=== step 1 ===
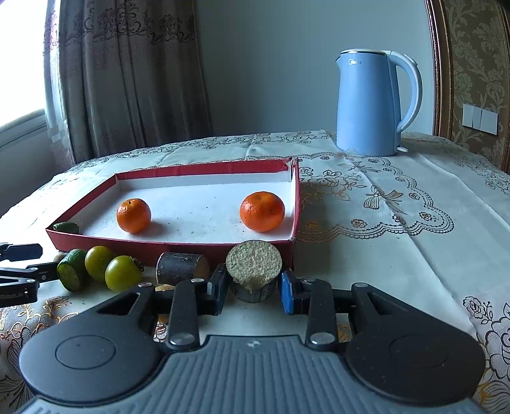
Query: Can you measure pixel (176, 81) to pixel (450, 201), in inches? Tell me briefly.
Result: The distance separating pixel (176, 81) and pixel (450, 201) is roughly 52.4 in.
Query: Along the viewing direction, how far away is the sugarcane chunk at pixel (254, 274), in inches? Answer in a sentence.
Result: From the lens, the sugarcane chunk at pixel (254, 274) is about 4.9 in away.
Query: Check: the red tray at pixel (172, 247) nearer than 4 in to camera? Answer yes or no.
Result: no
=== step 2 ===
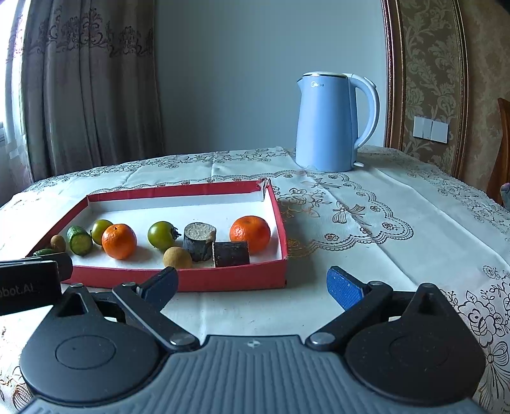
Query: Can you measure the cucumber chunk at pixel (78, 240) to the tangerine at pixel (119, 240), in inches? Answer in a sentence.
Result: Measured point to point, the cucumber chunk at pixel (78, 240) and the tangerine at pixel (119, 240) are 2.7 in apart.
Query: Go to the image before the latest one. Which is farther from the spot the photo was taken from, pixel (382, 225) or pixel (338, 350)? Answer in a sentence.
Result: Between pixel (382, 225) and pixel (338, 350), the greater distance from the camera belongs to pixel (382, 225).
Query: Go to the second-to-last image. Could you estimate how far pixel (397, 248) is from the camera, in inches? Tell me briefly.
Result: From the lens, pixel (397, 248) is about 7.8 in away.
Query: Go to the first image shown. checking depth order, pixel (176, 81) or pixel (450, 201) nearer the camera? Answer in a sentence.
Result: Pixel (176, 81) and pixel (450, 201) differ in depth, and the closer of them is pixel (450, 201).
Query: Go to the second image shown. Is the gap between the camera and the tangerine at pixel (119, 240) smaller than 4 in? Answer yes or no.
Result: no
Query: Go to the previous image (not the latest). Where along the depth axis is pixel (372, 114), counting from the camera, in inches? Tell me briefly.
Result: The depth of pixel (372, 114) is 16.2 in.
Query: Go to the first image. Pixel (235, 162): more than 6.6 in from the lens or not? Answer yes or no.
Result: yes
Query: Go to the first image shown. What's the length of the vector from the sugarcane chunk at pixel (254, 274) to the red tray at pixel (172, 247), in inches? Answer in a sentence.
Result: The distance of the sugarcane chunk at pixel (254, 274) from the red tray at pixel (172, 247) is about 3.6 in.
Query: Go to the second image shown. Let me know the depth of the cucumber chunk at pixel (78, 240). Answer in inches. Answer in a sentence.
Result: The distance between the lens and the cucumber chunk at pixel (78, 240) is 9.5 in.
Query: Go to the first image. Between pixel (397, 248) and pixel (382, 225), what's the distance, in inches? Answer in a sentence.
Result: The direct distance between pixel (397, 248) and pixel (382, 225) works out to 1.6 in.
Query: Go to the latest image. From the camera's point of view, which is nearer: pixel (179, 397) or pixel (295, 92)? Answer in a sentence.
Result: Between pixel (179, 397) and pixel (295, 92), the lens is nearest to pixel (179, 397).
